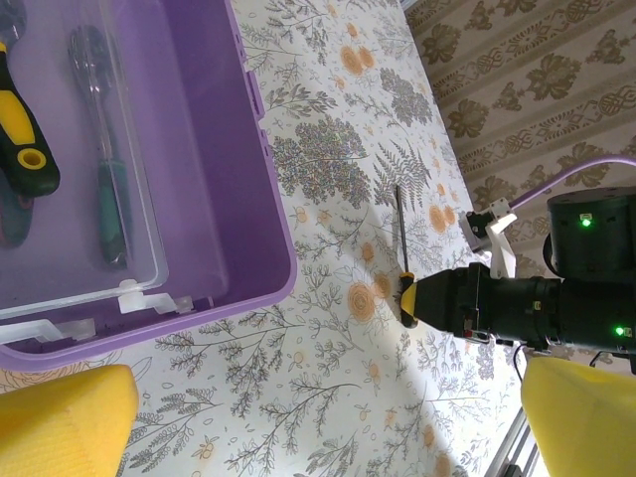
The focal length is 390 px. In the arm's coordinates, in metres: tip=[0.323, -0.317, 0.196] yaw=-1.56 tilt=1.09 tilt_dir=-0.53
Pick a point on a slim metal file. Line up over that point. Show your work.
Slim metal file: pixel (408, 318)
Spot straight below the gripper: (104, 396)
Offset right in the image ~ 0.284 m
Offset up in the image ~ 0.079 m
Image right, in the arm's axes = (cos(yaw), sin(yaw)) = (cos(-1.56), sin(-1.56)) = (0.011, -1.000)
Image up, in the arm's axes = (-sin(yaw), cos(yaw)) = (1.000, 0.011)
Move = offset right * image right + offset up * image up = 0.284 * (0.011, -1.000) + 0.079 * (1.000, 0.011) = (0.082, -0.283) m
Goal = tip + move = (0.323, -0.317) + (0.082, -0.283) = (0.405, -0.600) m
Length of the move = sqrt(0.082**2 + (-0.283)**2) = 0.295 m
Already lined up (within 0.02 m)? 0.295 >= 0.02, so no
